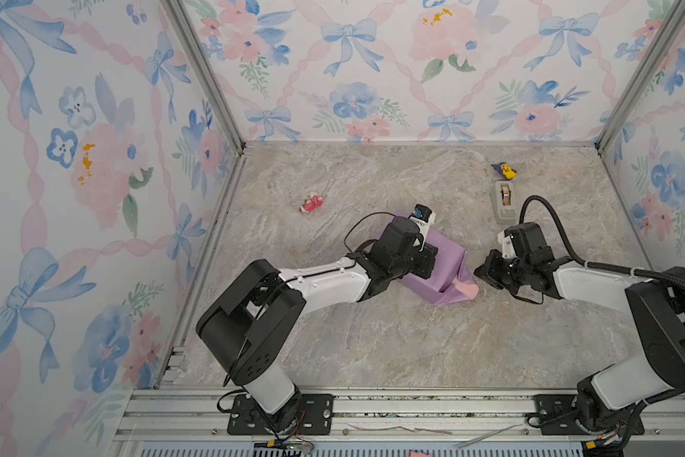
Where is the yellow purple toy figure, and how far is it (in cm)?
(508, 173), 114.5 cm
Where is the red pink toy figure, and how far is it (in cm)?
(314, 201), 106.6 cm
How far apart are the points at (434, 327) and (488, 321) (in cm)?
12.6
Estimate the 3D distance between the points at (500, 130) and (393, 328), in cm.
72.5
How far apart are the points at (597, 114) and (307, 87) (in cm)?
90.8
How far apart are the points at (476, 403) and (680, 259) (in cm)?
62.1
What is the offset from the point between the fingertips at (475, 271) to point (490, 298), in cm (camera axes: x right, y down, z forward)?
3.0, 5.8, -2.9
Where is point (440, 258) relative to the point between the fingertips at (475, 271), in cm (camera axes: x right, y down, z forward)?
-9.1, -4.3, -4.3
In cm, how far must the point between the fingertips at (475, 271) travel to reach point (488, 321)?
12.0
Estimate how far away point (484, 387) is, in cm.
79.7
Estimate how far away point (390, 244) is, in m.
0.701
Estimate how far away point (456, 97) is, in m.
1.162
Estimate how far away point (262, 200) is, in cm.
110.2
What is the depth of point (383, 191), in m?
1.126
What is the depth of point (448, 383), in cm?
79.7
